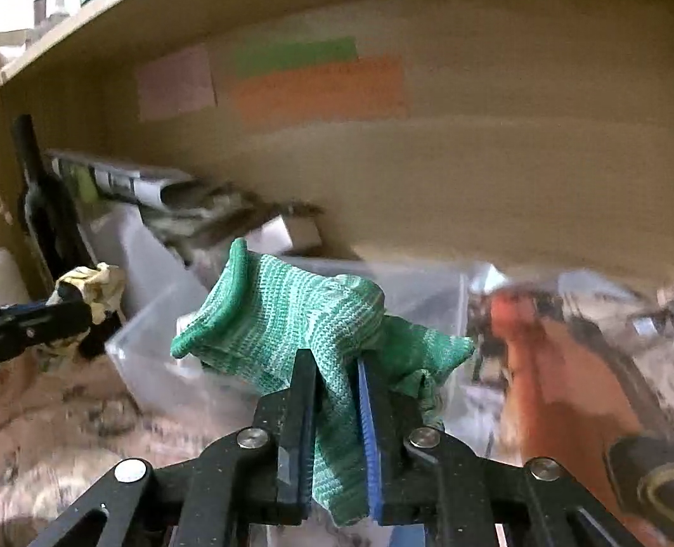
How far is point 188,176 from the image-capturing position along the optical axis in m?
0.43

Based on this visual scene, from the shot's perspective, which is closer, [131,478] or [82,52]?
[131,478]

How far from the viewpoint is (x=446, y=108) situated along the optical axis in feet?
1.13

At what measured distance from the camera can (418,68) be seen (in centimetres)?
33.5

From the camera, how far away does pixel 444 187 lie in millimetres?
383

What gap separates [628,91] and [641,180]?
0.288 feet

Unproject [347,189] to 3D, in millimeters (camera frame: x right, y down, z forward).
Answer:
(11, -93, 426)

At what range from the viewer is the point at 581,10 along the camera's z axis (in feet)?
0.79

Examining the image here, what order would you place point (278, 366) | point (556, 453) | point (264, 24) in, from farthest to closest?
point (264, 24)
point (556, 453)
point (278, 366)

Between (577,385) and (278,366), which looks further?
(577,385)

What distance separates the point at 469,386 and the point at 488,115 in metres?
0.25

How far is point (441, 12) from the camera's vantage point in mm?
297

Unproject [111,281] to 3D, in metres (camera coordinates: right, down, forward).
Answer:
(-0.122, 0.005, 0.187)

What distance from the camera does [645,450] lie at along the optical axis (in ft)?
0.65

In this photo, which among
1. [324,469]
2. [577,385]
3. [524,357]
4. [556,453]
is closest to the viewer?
[324,469]

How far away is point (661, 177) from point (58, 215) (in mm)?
618

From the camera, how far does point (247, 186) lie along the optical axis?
0.47 m

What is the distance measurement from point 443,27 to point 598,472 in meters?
0.39

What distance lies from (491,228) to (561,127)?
0.424ft

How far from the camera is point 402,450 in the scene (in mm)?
75

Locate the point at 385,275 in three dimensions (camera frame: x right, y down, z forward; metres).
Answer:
(0.042, 0.002, 0.341)

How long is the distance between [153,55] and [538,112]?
1.518 ft
